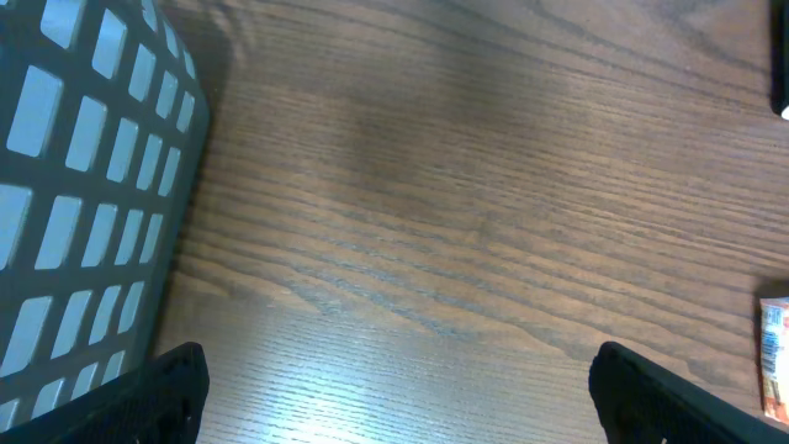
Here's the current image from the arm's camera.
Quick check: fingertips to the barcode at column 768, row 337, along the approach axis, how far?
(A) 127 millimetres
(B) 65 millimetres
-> (A) 127 millimetres
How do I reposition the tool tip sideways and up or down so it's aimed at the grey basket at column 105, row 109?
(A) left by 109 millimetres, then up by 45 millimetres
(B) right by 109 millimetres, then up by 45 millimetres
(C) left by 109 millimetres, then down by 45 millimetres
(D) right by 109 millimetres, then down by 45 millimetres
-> (A) left by 109 millimetres, then up by 45 millimetres
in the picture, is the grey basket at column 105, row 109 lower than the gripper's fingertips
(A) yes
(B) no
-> (B) no
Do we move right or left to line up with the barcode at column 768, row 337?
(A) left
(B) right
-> (B) right
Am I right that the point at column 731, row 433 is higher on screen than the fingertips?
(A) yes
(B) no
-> (B) no
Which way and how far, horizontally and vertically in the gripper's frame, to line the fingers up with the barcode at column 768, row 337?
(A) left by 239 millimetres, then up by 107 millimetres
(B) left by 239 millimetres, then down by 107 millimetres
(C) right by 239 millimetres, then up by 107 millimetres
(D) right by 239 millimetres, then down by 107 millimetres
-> (D) right by 239 millimetres, then down by 107 millimetres
